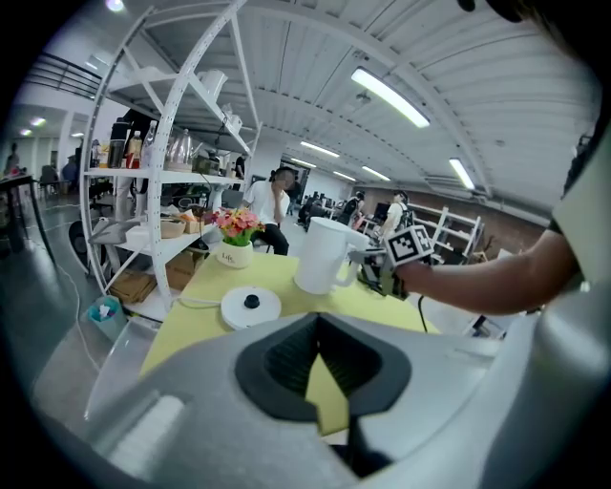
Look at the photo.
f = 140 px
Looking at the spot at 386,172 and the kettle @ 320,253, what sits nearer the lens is the kettle @ 320,253.
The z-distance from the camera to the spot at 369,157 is 4.07 metres.
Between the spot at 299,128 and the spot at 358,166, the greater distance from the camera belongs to the spot at 358,166.
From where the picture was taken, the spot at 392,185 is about 5.00 metres away.
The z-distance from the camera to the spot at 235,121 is 1.09 metres.
